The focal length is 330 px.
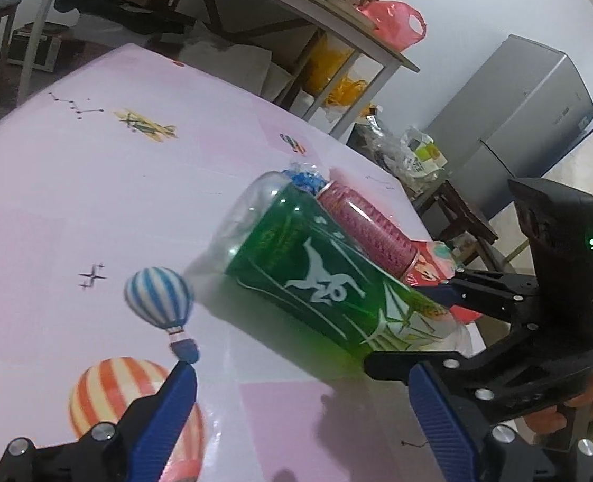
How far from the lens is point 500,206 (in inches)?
71.76

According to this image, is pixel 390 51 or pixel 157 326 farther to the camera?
pixel 390 51

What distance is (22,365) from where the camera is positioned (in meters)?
0.10

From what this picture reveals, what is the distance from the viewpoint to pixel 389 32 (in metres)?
0.94

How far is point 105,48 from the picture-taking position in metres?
0.82

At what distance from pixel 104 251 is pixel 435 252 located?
43.4 cm

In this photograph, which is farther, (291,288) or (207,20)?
(207,20)

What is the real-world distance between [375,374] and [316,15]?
0.90 metres

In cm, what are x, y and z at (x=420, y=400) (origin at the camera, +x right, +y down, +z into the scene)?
(4.4, 5.5, 9.9)

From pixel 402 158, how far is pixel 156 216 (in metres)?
1.60

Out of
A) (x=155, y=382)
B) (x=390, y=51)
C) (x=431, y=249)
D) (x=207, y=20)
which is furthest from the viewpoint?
(x=207, y=20)

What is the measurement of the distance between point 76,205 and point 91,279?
6.2 cm

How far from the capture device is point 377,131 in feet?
5.95

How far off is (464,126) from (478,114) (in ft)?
0.42

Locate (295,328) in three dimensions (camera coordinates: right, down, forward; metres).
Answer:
(-0.001, 0.059, 0.213)

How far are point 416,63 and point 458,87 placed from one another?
0.38m

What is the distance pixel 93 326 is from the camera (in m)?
0.14

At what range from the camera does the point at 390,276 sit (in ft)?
0.61

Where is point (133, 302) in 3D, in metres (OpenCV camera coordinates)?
(-0.089, 0.031, 0.160)

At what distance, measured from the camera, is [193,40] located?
1.09m

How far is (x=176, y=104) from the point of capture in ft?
1.20

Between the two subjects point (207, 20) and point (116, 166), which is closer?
point (116, 166)

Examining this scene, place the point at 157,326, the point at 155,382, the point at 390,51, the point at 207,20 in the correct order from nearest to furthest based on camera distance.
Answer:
the point at 155,382 → the point at 157,326 → the point at 390,51 → the point at 207,20
